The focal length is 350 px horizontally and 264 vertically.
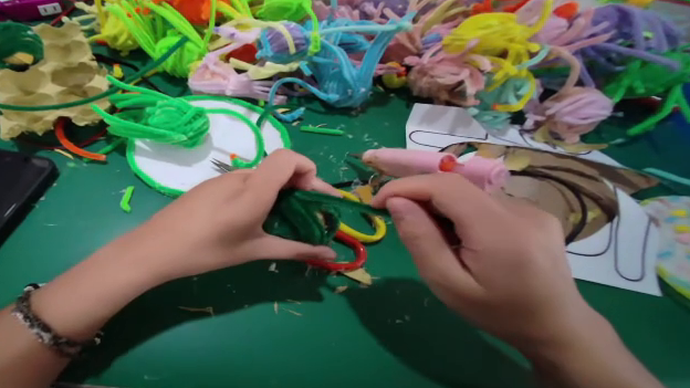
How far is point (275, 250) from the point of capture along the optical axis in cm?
19.6

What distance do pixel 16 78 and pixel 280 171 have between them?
315mm

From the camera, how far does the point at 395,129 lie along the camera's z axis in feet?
1.365

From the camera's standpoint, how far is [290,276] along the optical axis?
0.867 feet

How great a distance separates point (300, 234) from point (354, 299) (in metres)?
0.110

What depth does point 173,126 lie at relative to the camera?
10.15 inches

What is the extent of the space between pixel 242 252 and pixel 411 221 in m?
0.085

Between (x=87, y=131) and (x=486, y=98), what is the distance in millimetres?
416

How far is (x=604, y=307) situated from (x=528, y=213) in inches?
10.13

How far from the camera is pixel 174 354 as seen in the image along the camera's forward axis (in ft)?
0.669

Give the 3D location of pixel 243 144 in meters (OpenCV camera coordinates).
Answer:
(-0.093, -0.061, 0.318)

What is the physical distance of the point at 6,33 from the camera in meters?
0.228

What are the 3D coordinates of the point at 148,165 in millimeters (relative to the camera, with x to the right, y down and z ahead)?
(-169, -34, 275)

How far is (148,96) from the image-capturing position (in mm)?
274

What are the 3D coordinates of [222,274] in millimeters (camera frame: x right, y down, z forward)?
(-88, 79, 247)

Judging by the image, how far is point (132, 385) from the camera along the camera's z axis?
0.613 feet

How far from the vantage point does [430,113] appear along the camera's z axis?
1.372 ft
